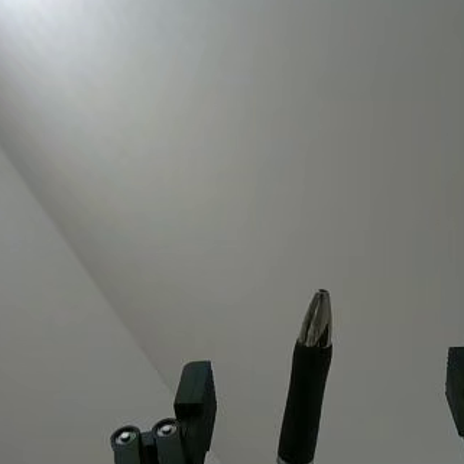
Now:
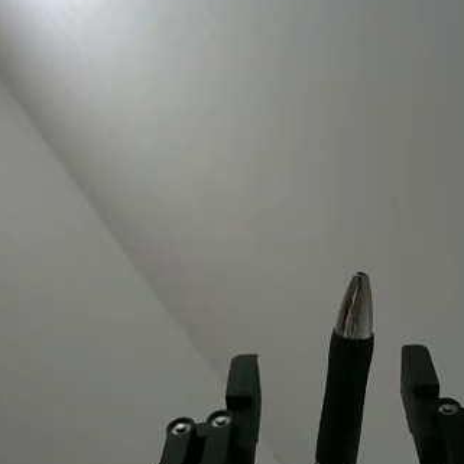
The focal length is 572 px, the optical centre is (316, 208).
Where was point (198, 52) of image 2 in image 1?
[167, 69]
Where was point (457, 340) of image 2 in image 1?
[411, 350]
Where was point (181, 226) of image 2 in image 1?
[143, 238]
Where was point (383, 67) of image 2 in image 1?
[346, 90]
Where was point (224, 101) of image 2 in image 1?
[191, 117]
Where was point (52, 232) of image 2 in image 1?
[9, 242]
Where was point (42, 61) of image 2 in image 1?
[5, 70]
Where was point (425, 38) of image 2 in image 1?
[386, 65]
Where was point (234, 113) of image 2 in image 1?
[201, 129]
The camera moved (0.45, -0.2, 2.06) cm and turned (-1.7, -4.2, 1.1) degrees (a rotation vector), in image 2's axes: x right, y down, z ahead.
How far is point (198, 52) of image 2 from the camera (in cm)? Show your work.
Same point in image 1: (167, 69)
Lens distortion: small
With the camera's turn undone = (167, 69) rotated by (1.7, 4.2, -1.1) degrees = (207, 56)
Shift in x = 207 - 198 = 9 px, too small to triangulate
Depth by eye ≈ 53.4 cm
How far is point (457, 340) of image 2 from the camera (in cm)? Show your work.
Same point in image 1: (411, 350)
Lens distortion: small
With the camera's turn undone = (411, 350) rotated by (1.7, 4.2, -1.1) degrees = (456, 332)
Shift in y = 332 - 340 = -8 px, too small to triangulate
Depth by eye ≈ 46.8 cm
